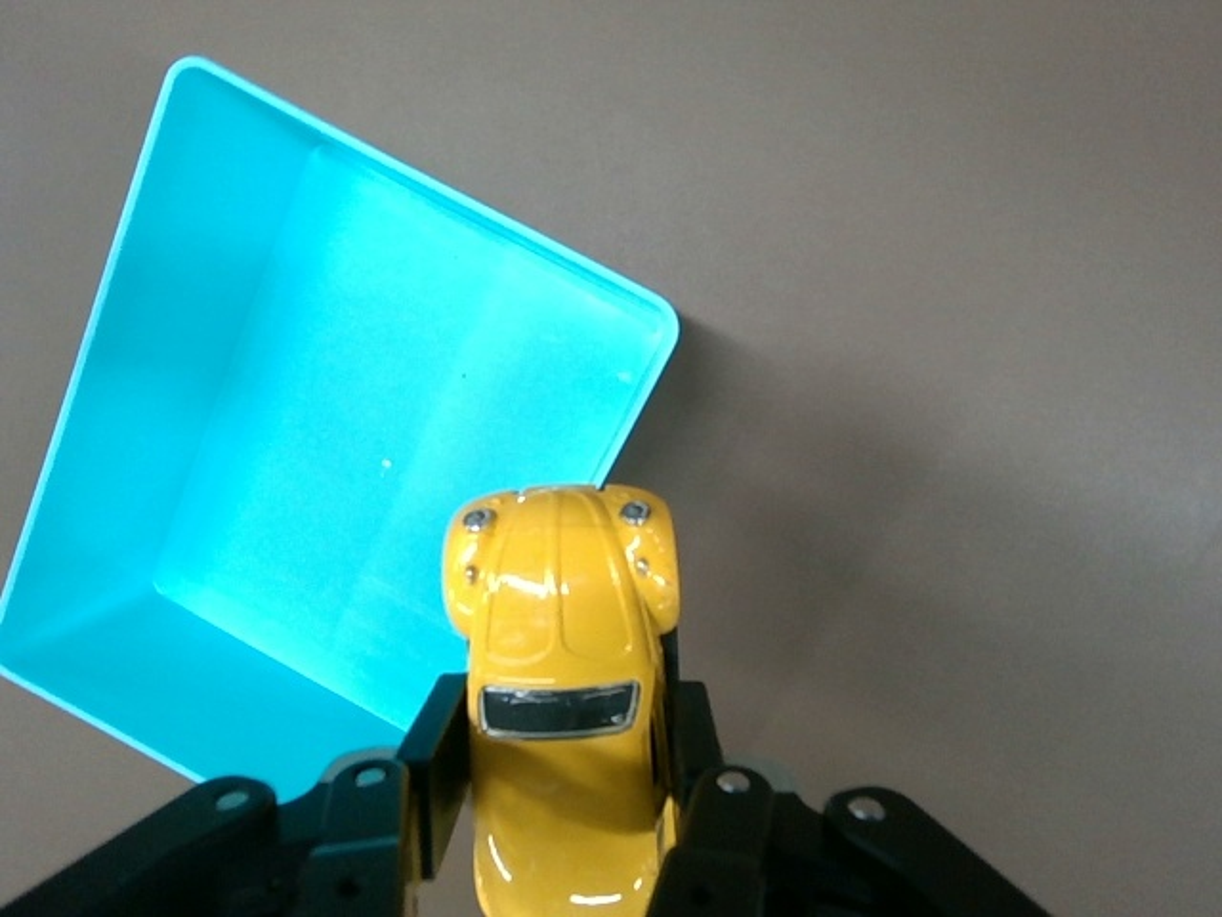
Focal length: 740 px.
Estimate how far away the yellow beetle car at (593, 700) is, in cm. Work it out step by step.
True size: about 4.2 cm
Edges: (465, 702), (674, 700)
Apparent size = sqrt((674 - 465)^2 + (702 - 700)^2) = 209 px
Depth = focal length * true size / apparent size = 740 * 4.2 / 209 = 14.9 cm
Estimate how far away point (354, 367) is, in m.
0.427
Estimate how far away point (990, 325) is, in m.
0.378
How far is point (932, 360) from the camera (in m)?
0.385
